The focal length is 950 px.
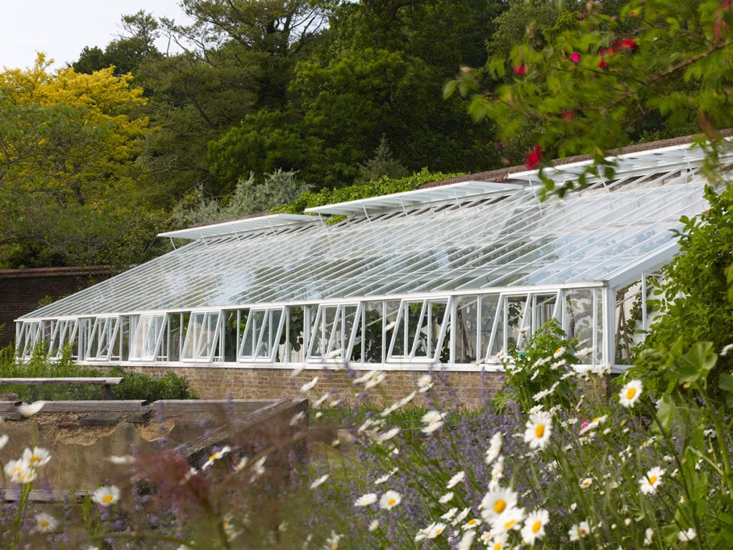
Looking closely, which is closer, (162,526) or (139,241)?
(162,526)

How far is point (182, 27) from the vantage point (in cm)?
3969

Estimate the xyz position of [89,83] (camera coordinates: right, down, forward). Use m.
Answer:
(-11.36, -7.84, 39.03)

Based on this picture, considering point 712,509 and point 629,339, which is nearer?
point 712,509

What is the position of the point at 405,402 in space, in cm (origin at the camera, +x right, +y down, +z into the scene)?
(13, 41, 309)

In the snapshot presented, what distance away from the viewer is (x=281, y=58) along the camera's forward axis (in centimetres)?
3919

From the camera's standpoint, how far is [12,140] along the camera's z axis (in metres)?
21.8

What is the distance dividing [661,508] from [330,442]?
1.16m

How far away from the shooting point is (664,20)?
3199 mm

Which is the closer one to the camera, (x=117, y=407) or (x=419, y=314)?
(x=117, y=407)

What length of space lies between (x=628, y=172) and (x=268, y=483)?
47.9 ft

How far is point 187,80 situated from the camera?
122ft

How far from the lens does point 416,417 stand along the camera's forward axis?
405 inches

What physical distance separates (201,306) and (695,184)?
32.2ft

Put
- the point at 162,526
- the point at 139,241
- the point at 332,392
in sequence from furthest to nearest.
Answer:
the point at 139,241
the point at 332,392
the point at 162,526

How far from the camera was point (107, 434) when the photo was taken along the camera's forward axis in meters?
8.16

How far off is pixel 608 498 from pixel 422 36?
36.2 metres

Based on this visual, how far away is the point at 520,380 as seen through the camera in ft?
28.8

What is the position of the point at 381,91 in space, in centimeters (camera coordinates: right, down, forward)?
(57, -685, 3553)

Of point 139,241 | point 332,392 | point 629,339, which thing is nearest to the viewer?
point 629,339

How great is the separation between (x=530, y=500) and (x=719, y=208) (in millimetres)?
3518

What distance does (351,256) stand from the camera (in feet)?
62.8

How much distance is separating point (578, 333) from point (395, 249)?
624 cm
